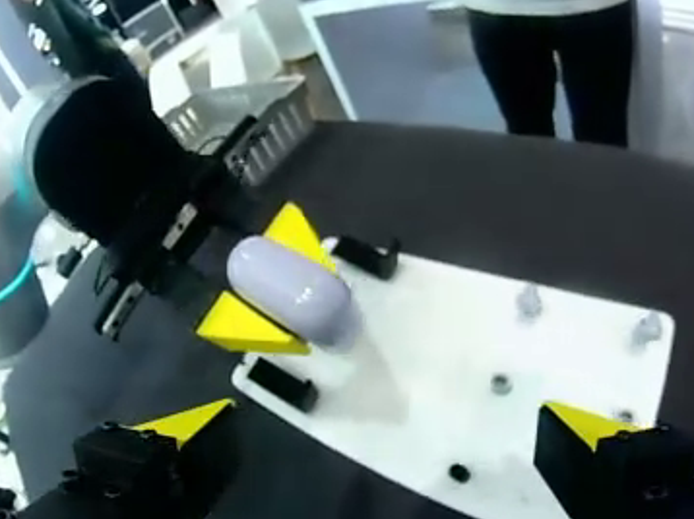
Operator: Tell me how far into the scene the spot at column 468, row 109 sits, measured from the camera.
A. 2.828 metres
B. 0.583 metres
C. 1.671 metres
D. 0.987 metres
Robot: C
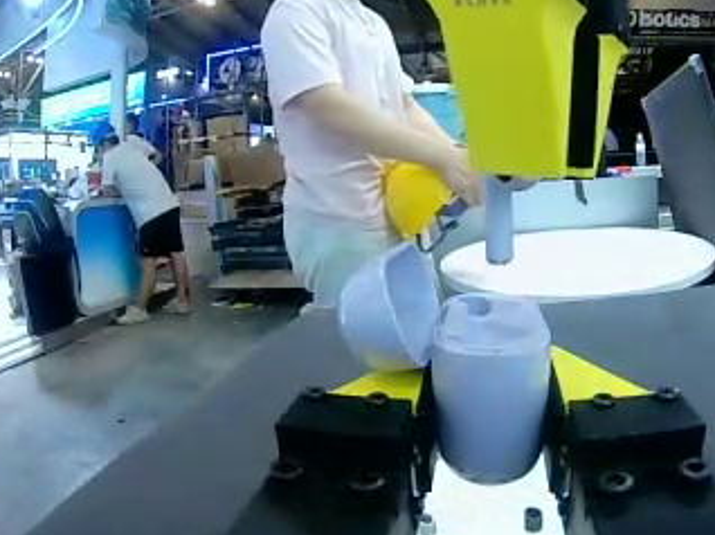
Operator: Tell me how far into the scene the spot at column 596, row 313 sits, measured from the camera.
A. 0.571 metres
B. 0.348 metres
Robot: A
